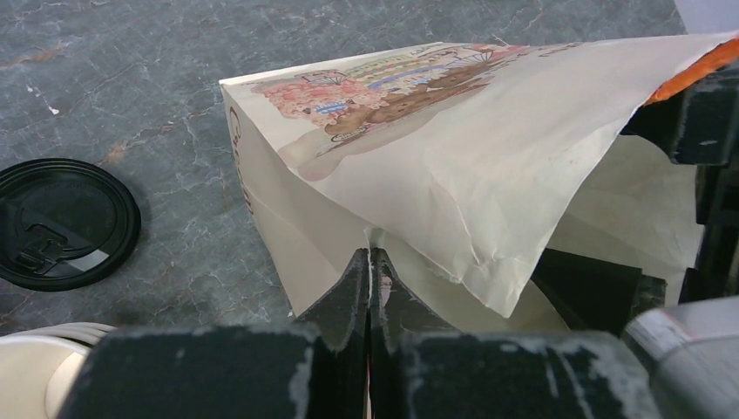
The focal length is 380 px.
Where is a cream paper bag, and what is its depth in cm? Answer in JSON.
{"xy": [422, 150], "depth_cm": 13.0}
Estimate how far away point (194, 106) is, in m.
0.34
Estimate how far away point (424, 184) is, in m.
0.12
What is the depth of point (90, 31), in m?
0.33
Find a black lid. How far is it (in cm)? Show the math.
Location: (70, 216)
Edges: (70, 160), (70, 289)
Apparent size = 289 - 160 = 129 px
Real size ≈ 9.4 cm
Depth = focal length · real size / apparent size = 380 · 9.4 / 129 = 27.7 cm
